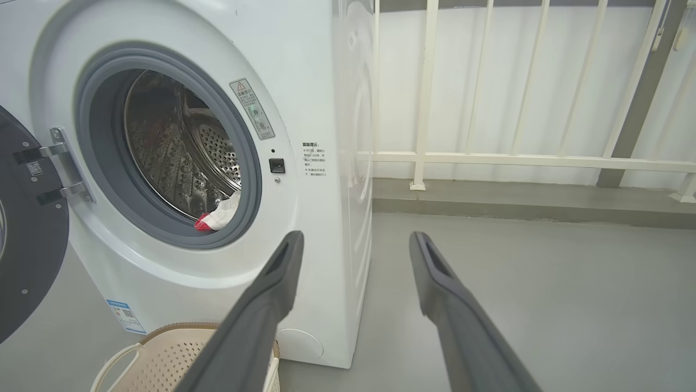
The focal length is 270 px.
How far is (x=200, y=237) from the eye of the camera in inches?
19.27

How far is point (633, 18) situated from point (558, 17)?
0.944 feet

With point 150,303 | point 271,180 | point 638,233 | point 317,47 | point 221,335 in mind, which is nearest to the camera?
point 221,335

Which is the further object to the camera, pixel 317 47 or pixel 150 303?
pixel 150 303

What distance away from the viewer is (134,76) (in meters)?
0.434

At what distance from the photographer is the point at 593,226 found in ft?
3.368

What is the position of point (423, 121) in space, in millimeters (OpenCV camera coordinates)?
(331, -311, 1108)

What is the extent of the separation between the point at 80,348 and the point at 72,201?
445mm

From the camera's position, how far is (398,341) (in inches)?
24.69

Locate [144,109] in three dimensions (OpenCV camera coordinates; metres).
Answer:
(-0.433, -0.187, 0.570)

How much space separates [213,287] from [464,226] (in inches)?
37.13

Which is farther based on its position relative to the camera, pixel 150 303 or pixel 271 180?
pixel 150 303

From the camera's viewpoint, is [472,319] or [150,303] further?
[150,303]

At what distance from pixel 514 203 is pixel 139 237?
1280 mm

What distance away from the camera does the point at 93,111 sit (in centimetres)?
41.9

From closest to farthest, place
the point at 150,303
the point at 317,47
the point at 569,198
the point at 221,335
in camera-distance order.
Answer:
1. the point at 221,335
2. the point at 317,47
3. the point at 150,303
4. the point at 569,198

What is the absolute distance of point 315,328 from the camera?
498mm

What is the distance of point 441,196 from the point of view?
1178 millimetres

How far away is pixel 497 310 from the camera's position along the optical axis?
692mm

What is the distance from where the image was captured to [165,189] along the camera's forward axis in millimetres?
596

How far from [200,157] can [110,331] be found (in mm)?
525

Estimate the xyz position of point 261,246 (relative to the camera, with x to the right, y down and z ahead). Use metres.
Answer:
(-0.146, 0.090, 0.467)

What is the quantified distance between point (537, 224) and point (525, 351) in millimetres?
655
